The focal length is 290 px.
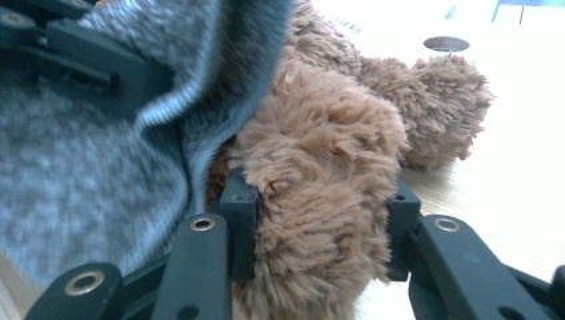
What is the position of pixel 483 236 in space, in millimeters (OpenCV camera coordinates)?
(112, 43, 160)

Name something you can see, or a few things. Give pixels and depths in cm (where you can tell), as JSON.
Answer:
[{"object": "bear", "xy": [320, 200], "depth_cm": 7.2}, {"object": "grey cloth", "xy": [85, 166]}]

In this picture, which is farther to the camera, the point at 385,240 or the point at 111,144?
the point at 111,144

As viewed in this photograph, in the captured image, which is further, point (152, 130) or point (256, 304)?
point (152, 130)

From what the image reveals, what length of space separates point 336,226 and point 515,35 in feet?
1.351

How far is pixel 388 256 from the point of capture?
7.3 centimetres

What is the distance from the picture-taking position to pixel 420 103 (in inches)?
6.60

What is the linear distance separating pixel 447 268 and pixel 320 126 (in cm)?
4.4

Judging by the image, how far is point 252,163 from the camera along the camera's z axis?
0.077 metres

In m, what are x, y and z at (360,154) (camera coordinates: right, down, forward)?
(0.020, -0.001, 0.075)

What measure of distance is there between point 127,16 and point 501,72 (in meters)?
0.330

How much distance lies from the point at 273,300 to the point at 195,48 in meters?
0.076

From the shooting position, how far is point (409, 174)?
200 mm

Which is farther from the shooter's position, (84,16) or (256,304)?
(84,16)

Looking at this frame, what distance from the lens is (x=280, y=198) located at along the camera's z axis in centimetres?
7.3

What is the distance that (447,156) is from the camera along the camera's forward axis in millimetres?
182

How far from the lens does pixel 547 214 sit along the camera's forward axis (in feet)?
0.544

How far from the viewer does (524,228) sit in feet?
0.528
